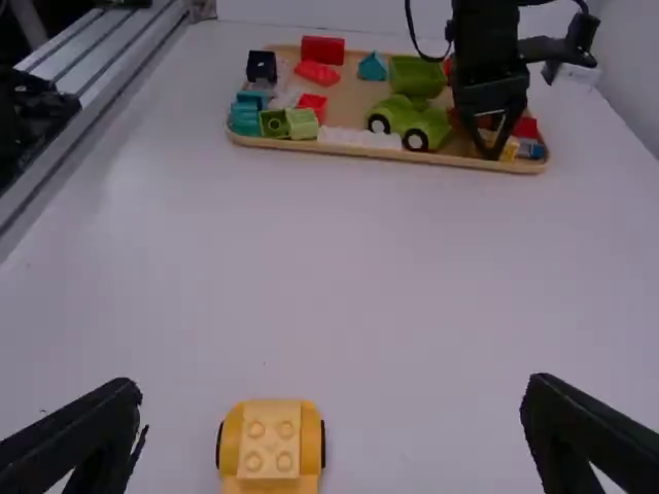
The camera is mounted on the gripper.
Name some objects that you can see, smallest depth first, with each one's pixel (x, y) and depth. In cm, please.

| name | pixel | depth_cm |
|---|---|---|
| yellow toy car | [264, 446] | 21.0 |
| yellow toy block | [270, 444] | 21.1 |
| teal toy block | [249, 128] | 44.7 |
| teal toy block | [238, 109] | 44.8 |
| green toy block | [304, 124] | 45.0 |
| green toy car | [424, 127] | 45.0 |
| green toy block | [274, 124] | 45.2 |
| white toy block | [351, 137] | 45.8 |
| blue toy block | [529, 148] | 46.5 |
| teal toy block | [261, 98] | 47.0 |
| red toy block | [317, 103] | 48.5 |
| green toy block | [412, 76] | 50.3 |
| wooden tray | [349, 100] | 53.6 |
| red toy block | [318, 73] | 56.3 |
| teal toy block | [373, 67] | 56.9 |
| red toy block | [331, 50] | 59.5 |

